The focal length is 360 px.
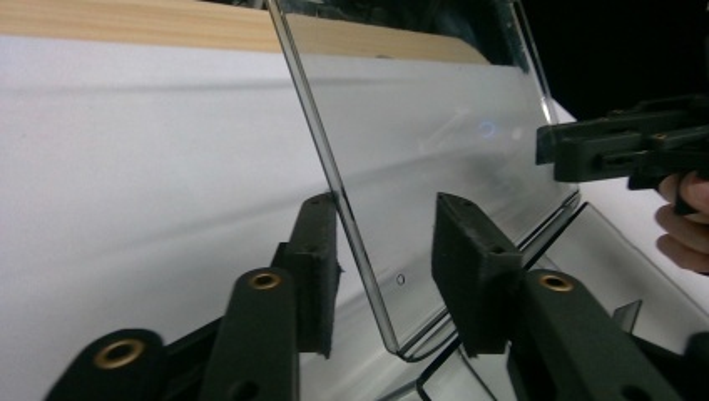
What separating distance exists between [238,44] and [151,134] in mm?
148

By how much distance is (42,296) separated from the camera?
10.8 cm

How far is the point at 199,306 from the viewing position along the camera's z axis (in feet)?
0.41

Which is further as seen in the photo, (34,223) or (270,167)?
(270,167)

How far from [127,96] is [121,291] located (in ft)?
0.33

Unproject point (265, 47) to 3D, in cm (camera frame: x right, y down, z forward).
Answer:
(-7.3, -12.4, 29.3)

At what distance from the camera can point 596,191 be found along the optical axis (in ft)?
1.16

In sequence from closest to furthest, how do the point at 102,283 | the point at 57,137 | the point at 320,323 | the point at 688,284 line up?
1. the point at 320,323
2. the point at 102,283
3. the point at 57,137
4. the point at 688,284

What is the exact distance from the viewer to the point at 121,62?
7.12 inches

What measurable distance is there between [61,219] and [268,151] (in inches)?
3.61

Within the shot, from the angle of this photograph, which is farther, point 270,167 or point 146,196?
point 270,167

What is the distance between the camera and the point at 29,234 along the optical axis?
0.382ft

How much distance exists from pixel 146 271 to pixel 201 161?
59 millimetres

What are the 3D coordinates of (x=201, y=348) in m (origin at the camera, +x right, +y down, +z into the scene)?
(-0.026, 0.025, 0.062)

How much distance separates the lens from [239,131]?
0.19 meters

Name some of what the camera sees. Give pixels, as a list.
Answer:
- lid (435, 151)

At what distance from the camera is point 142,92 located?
0.17m

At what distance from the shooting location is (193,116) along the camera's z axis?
180mm
